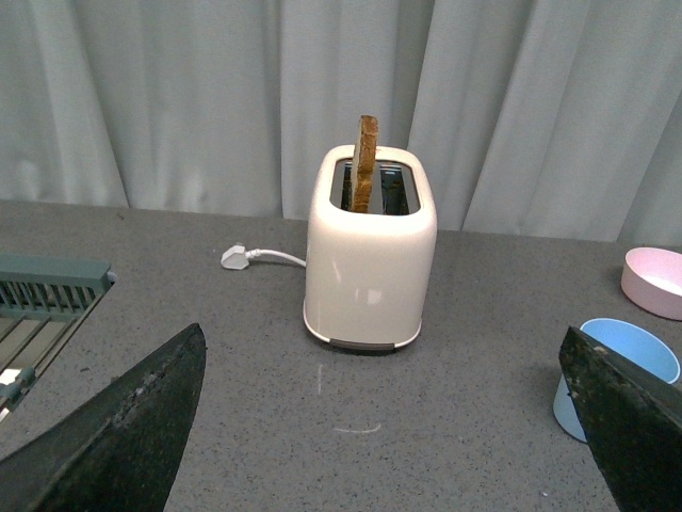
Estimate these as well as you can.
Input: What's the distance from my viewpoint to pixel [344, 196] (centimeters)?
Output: roughly 46.0 centimeters
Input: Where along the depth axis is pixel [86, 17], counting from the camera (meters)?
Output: roughly 0.586 meters
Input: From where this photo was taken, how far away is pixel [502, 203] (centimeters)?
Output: roughly 68.0 centimeters
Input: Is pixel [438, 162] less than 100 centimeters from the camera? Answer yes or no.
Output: yes
